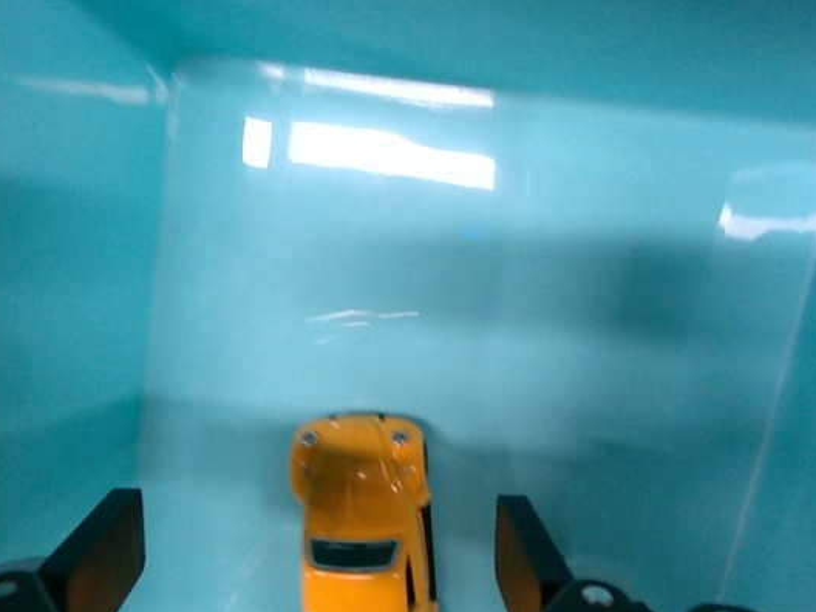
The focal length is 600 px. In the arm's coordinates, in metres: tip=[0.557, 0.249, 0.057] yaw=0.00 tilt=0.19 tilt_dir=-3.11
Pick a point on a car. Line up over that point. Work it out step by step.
Car: at (359, 465)
Where the gripper would land: (352, 470)
Error right in the picture ≈ 0.002 m
Error up in the picture ≈ 0.001 m
Picture right, in the arm's axes = (cos(yaw), sin(yaw)) = (cos(0.00), sin(0.00)) = (1.000, 0.000)
Picture up, in the arm's axes = (-sin(yaw), cos(yaw)) = (0.000, 1.000)
Move = error right × picture right + error up × picture up = 0.002 × (1.000, 0.000) + 0.001 × (0.000, 1.000) = (0.002, 0.001) m
New position = tip + move = (0.557, 0.249) + (0.002, 0.001) = (0.559, 0.250) m
Distance to move = √(0.002² + 0.001²) = 0.002 m
Lined up before the move (within 0.02 m)? 0.002 < 0.02, so yes
